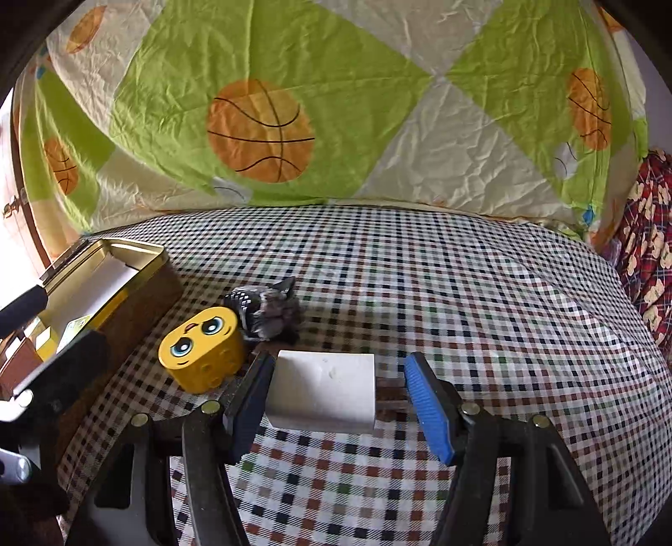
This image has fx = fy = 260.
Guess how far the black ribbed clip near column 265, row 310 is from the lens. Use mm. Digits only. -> 145
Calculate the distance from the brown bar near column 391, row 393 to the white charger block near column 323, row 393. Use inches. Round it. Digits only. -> 3
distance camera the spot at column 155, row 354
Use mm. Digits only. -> 170
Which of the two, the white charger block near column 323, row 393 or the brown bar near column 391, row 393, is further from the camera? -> brown bar
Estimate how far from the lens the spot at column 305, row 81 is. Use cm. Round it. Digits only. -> 24
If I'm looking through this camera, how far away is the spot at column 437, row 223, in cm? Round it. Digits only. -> 34
